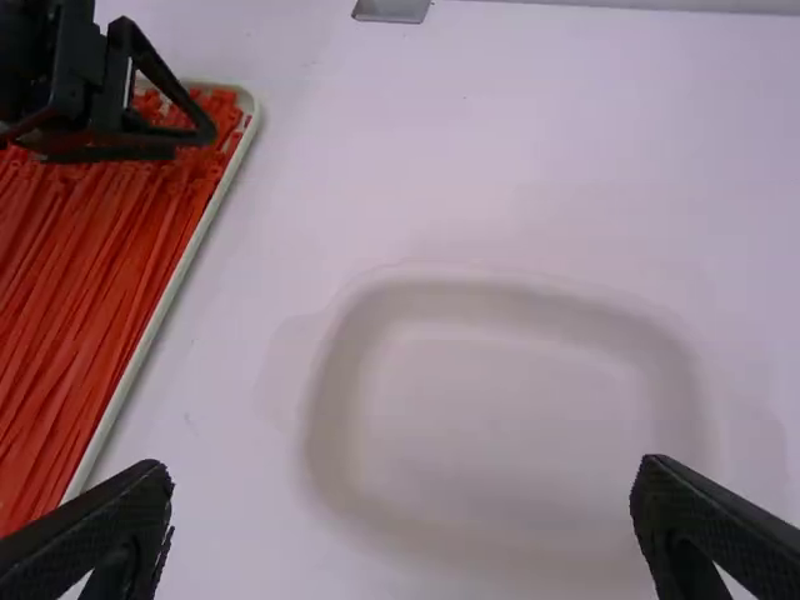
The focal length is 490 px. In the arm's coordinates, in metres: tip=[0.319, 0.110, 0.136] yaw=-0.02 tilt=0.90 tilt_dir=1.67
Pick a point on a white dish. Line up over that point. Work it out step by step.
White dish: at (374, 294)
Going straight down, the gripper lands at: (457, 515)
Gap right in the image ≈ -0.037 m
Gap up in the image ≈ 0.111 m
Image right, in the arm's axes = (cos(yaw), sin(yaw)) = (cos(-0.02), sin(-0.02)) = (1.000, -0.020)
Image up, in the arm's axes = (-sin(yaw), cos(yaw)) = (0.020, 1.000)
Move = gap right × image right + gap up × image up = -0.037 × (1.000, -0.020) + 0.111 × (0.020, 1.000) = (-0.035, 0.112) m
New position = tip + move = (0.319, 0.110) + (-0.035, 0.112) = (0.284, 0.222) m
Distance to move = √((-0.035)² + 0.112²) = 0.117 m
Already lined up (within 0.02 m)? 0.117 ≥ 0.02, so no
